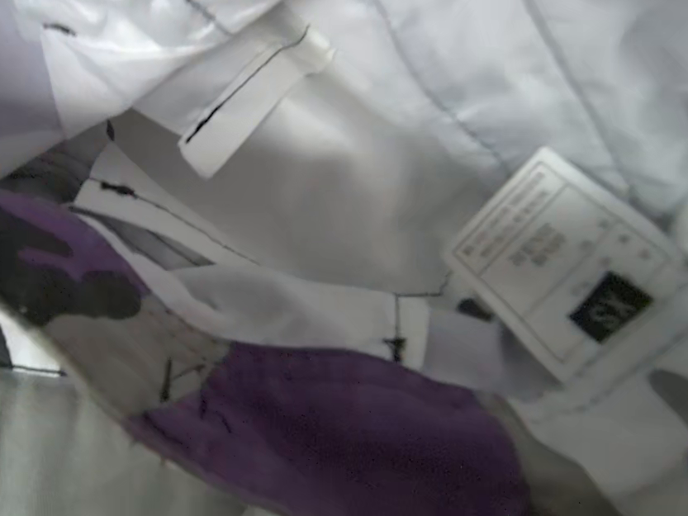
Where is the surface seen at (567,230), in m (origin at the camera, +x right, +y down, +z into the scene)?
(0.049, -0.006, 0.140)

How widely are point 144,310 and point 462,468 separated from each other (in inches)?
2.75

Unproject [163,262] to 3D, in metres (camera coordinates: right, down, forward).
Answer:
(-0.049, 0.001, 0.144)

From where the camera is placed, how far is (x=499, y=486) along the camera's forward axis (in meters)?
0.12

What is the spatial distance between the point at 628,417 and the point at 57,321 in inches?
4.49

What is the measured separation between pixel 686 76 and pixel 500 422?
0.08 m

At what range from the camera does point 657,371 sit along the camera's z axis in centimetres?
13.2

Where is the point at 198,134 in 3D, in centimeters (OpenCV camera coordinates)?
(-4.2, -3.3, 15.4)

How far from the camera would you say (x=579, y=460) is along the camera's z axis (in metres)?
0.12

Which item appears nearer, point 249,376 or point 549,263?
point 249,376

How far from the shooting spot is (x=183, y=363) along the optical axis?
0.11m

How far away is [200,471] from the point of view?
0.315 ft

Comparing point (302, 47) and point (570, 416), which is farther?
point (302, 47)

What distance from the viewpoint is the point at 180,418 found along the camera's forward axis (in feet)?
0.33

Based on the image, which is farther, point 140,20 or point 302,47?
point 302,47

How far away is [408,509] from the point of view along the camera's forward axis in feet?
0.37

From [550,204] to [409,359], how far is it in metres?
0.05

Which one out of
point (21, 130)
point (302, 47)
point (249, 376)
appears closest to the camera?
point (249, 376)

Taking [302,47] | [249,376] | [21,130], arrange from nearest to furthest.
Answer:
1. [249,376]
2. [21,130]
3. [302,47]

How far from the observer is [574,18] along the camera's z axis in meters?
0.12

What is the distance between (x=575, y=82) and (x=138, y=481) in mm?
134

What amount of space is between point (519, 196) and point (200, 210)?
0.279ft

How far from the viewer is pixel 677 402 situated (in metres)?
0.13
